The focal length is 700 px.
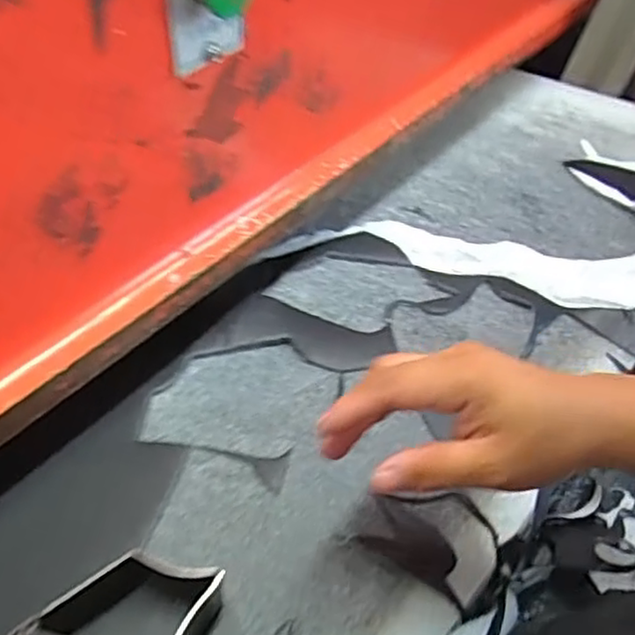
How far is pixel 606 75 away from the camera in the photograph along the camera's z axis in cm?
104.0

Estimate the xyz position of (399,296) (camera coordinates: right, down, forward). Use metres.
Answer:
(0.068, -0.016, 0.592)

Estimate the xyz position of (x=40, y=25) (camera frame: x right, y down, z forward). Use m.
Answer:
(-0.137, -0.142, 0.350)

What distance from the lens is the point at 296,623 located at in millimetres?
376

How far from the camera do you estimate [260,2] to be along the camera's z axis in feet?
1.528

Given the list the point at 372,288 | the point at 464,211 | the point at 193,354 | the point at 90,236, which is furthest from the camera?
the point at 464,211

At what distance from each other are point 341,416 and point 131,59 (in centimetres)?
23.5

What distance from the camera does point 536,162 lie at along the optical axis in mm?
762

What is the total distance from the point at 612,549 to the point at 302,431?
8.38 inches

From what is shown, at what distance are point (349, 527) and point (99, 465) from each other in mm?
172

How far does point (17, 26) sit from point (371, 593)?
0.348 metres

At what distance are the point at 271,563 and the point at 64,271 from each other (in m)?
0.218

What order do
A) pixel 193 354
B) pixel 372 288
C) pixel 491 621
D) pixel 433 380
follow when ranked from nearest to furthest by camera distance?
pixel 433 380, pixel 491 621, pixel 193 354, pixel 372 288

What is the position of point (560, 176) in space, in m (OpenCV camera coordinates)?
(0.246, -0.141, 0.741)

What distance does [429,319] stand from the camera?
1.883 ft

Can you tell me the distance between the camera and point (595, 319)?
57.5 centimetres

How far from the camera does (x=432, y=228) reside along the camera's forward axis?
0.668 metres

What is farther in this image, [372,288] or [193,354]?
[372,288]

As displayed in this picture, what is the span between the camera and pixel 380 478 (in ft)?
1.106

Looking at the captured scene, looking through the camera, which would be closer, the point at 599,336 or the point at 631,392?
the point at 631,392

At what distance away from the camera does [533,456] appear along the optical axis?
32.9cm

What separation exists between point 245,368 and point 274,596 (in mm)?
186

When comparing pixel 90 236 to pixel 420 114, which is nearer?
pixel 90 236
